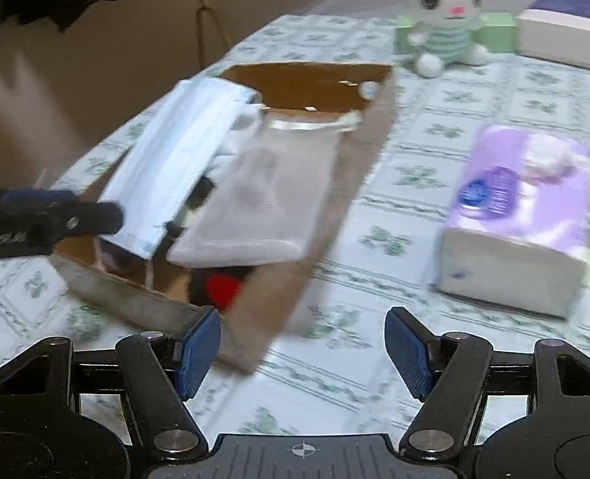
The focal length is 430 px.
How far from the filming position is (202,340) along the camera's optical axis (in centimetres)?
11.1

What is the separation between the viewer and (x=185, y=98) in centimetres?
37.9

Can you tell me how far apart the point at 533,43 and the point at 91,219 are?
23.59 inches

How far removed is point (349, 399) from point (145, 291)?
142 mm

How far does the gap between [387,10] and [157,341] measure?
2.793 ft

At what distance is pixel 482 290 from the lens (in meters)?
0.27

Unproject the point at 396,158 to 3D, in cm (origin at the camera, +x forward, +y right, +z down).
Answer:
(41.1, 9.9, -7.8)

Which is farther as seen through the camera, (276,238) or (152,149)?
(152,149)

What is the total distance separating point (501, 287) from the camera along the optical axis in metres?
0.26

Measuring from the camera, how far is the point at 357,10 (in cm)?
80.1

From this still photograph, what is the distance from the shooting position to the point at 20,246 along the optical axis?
0.542 feet

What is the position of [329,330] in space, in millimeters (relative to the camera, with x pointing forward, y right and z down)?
(289, 23, 61)

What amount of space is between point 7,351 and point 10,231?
0.25m

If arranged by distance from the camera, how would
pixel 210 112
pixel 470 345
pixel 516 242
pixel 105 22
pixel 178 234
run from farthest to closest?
pixel 105 22 → pixel 210 112 → pixel 178 234 → pixel 516 242 → pixel 470 345

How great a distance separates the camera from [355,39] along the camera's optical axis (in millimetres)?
677

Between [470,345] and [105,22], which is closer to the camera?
[470,345]

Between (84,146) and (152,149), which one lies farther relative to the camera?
(84,146)

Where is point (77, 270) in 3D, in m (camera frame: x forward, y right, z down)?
(0.309, -0.169, 0.026)

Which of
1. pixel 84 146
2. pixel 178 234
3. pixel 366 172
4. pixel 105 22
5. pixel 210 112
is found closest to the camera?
pixel 178 234

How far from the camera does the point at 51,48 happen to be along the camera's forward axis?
47.41 inches

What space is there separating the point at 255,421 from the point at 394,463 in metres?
0.22

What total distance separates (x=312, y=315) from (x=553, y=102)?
1.259 ft

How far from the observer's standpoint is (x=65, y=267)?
32.5 centimetres
